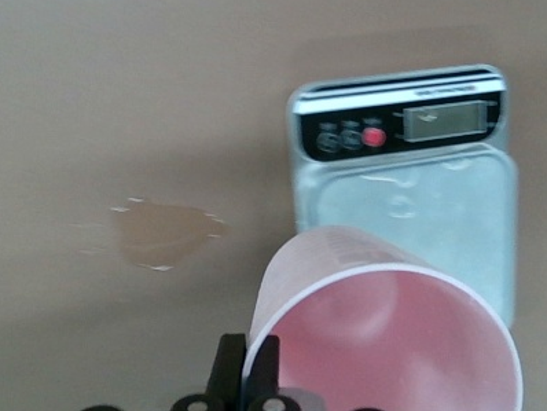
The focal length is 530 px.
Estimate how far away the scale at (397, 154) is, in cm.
35.0
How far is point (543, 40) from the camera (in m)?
0.366
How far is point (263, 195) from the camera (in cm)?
35.6
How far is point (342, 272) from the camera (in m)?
0.148
